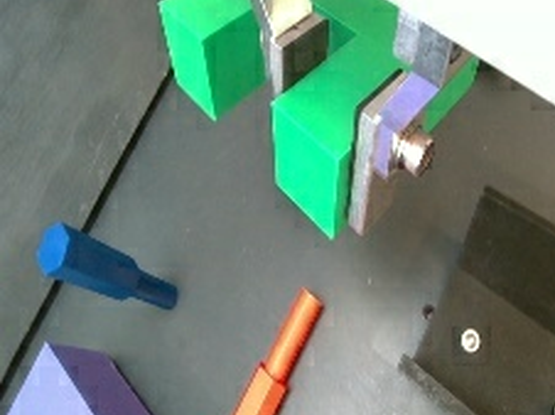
est. length of the blue peg near <65, 254>: 3.7 inches
